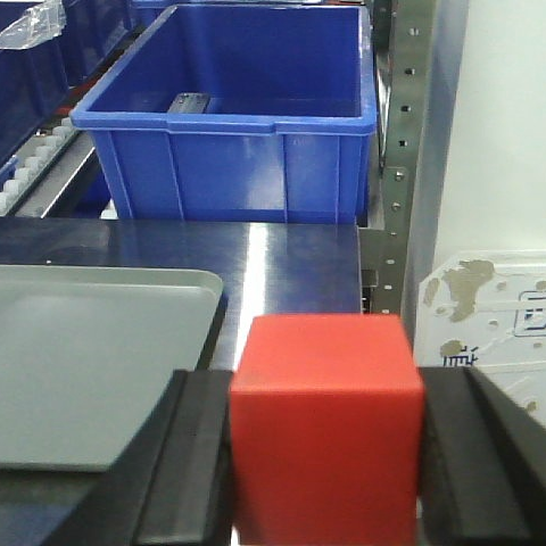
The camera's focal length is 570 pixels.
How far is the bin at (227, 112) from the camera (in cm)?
64.5
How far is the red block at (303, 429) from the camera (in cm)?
9.3
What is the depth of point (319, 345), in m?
0.10
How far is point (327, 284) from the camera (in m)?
0.59
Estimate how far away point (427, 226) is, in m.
0.99
